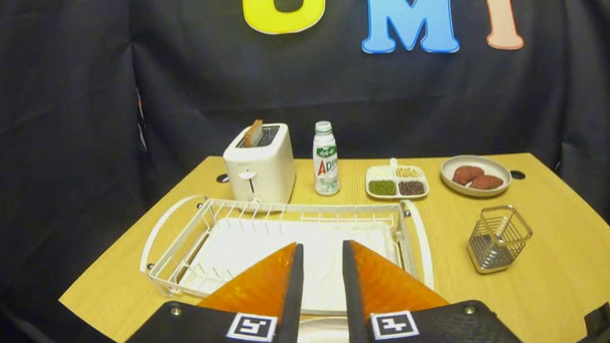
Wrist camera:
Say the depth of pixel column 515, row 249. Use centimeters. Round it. 31 cm
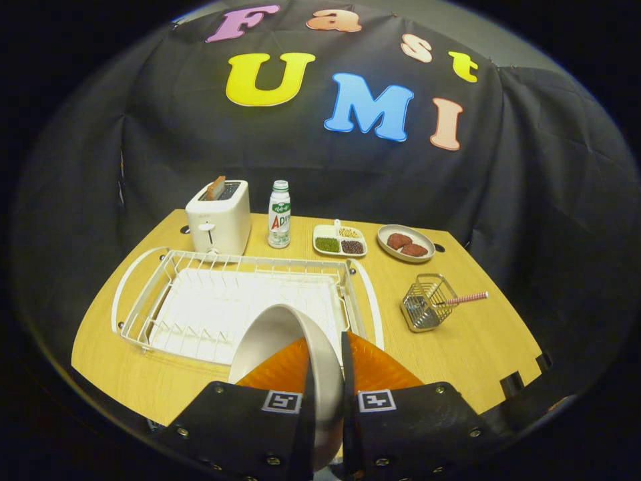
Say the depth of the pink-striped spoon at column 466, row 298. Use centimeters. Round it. 29 cm
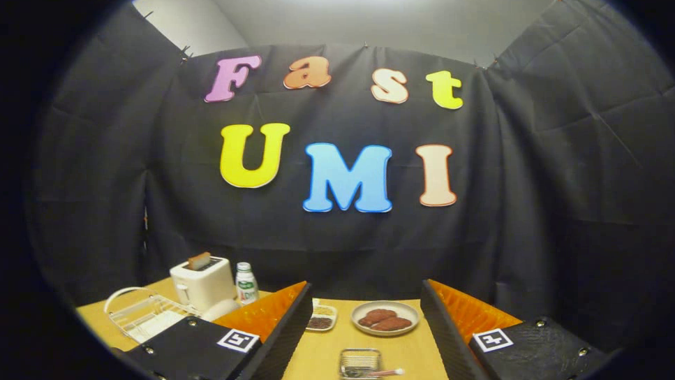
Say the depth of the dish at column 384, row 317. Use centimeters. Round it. 51 cm
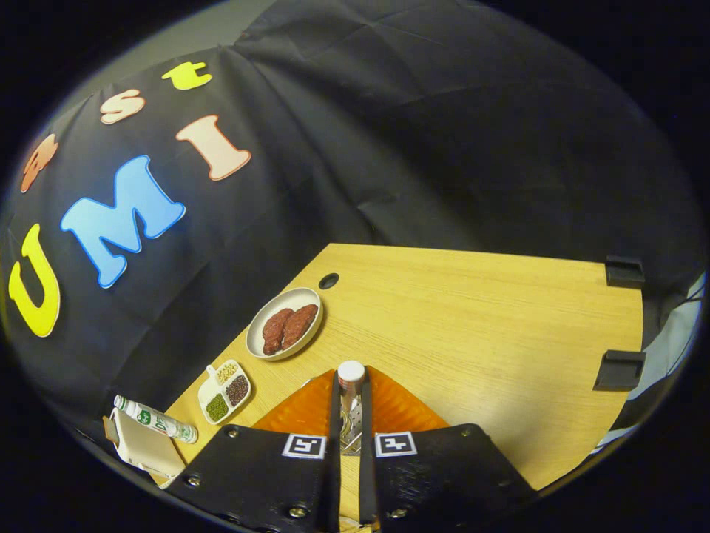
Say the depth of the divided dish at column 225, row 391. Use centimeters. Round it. 36 cm
